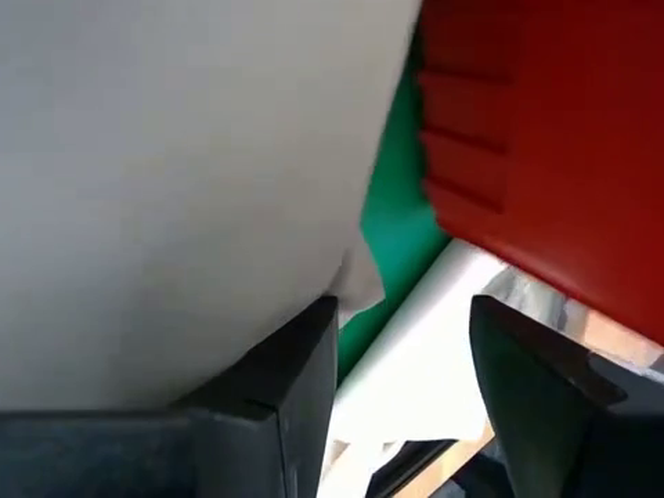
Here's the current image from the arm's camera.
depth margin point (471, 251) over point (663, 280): 16.8 centimeters
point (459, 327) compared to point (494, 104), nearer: point (494, 104)
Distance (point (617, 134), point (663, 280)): 6.2 centimeters
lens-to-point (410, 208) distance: 29.9 centimeters
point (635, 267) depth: 17.8 centimeters
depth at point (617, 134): 16.1 centimeters
